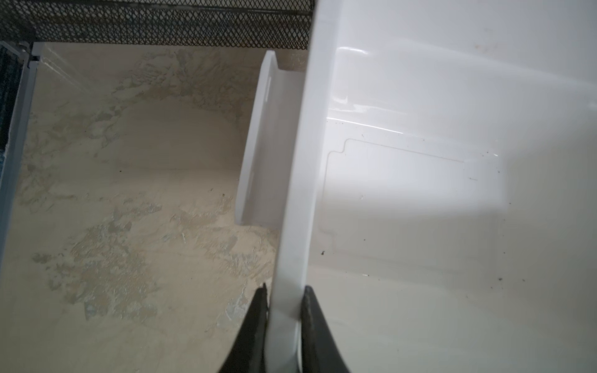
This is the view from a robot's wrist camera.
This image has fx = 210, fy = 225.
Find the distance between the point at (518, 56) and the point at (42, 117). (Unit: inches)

Looks like 20 inches.

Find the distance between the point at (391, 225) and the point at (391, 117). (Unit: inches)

Looks like 5 inches.

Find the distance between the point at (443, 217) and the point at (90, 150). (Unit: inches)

Looks like 17 inches.

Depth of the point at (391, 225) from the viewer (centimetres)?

Estimated at 25 centimetres.

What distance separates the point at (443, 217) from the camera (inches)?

Roughly 10 inches from the viewpoint.

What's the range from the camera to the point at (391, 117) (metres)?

The camera is 0.24 metres from the point at (391, 117).

